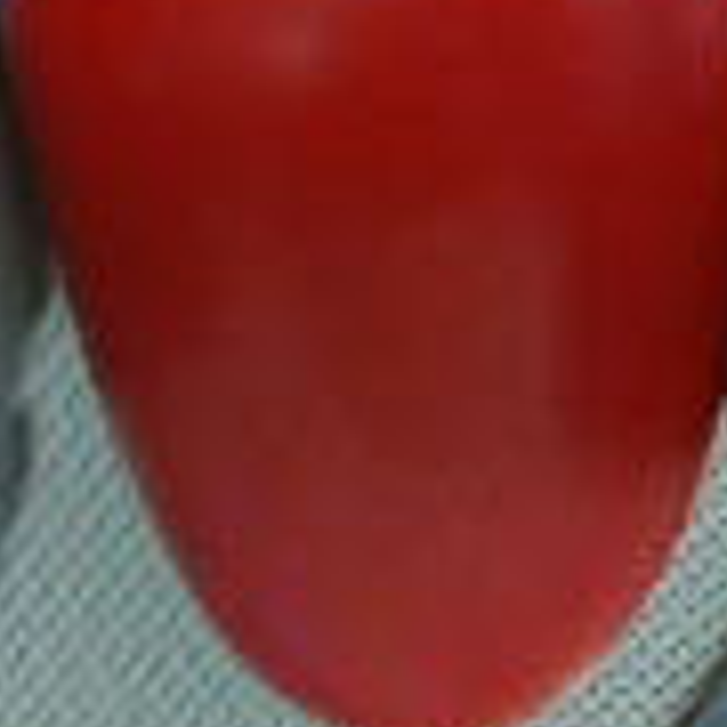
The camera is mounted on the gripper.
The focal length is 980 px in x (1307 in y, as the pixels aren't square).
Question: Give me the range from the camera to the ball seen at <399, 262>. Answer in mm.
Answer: 54 millimetres or so.

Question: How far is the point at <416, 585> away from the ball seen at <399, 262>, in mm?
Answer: I'd say 17 millimetres.

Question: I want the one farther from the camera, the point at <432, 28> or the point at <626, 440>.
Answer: The point at <626, 440> is deeper.

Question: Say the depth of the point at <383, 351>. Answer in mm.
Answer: 56 millimetres, roughly.

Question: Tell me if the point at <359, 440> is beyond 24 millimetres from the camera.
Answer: Yes

